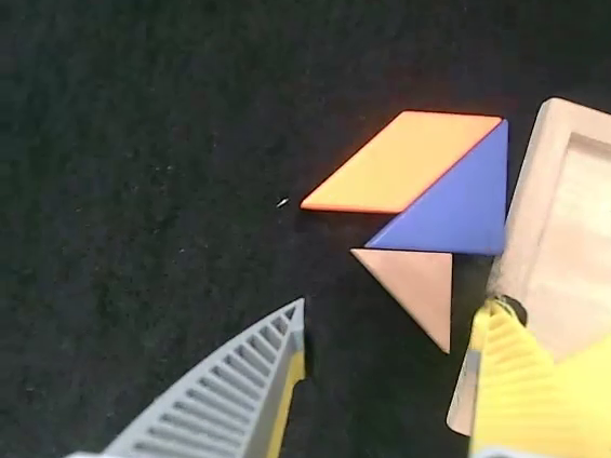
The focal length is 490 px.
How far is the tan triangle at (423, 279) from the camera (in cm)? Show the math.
Actual span ≈ 2.3 cm
Edges: (398, 303), (450, 254)
Span in pixels = √((450 - 398)² + (303 - 254)²) = 71 px
Distance from the camera = focal length × actual span / span in pixels = 490 × 2.3 / 71 = 15.9 cm
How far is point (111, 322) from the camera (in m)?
0.165
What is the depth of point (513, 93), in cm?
17.3
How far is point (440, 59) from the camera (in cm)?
17.2
